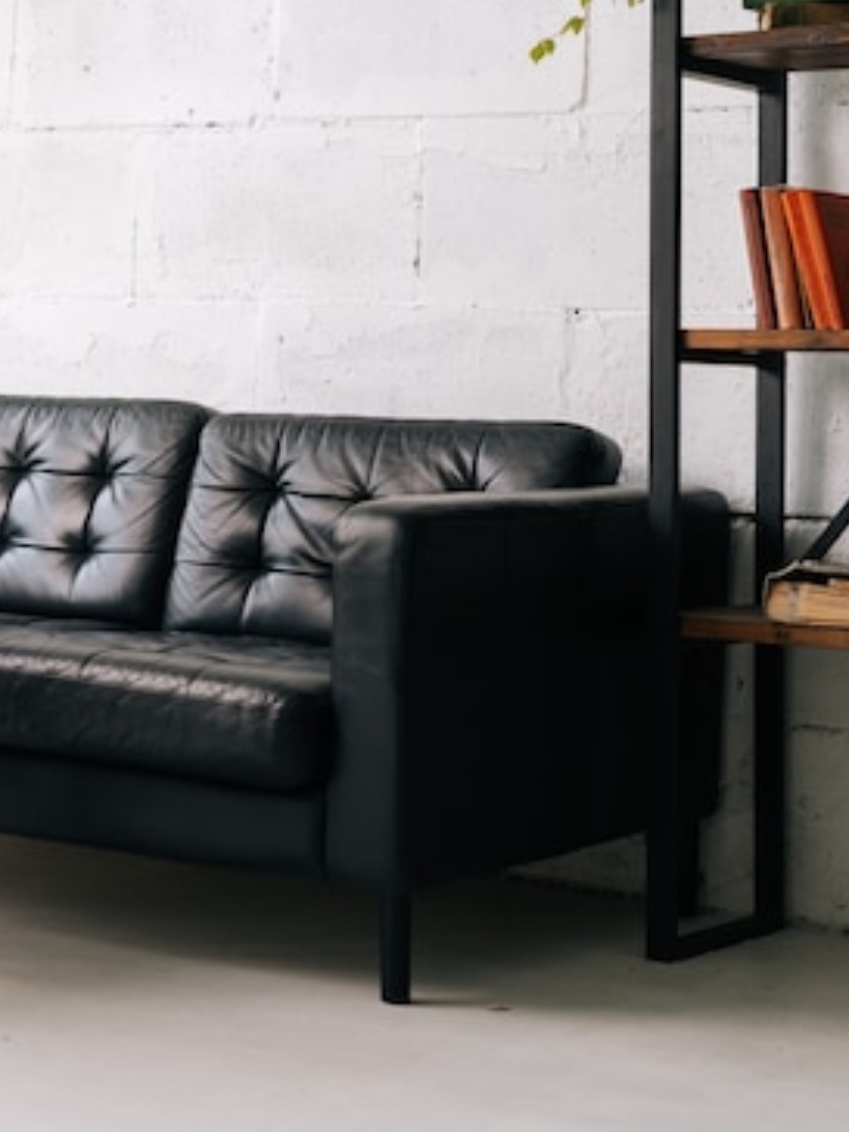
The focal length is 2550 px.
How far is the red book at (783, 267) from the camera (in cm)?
364.3
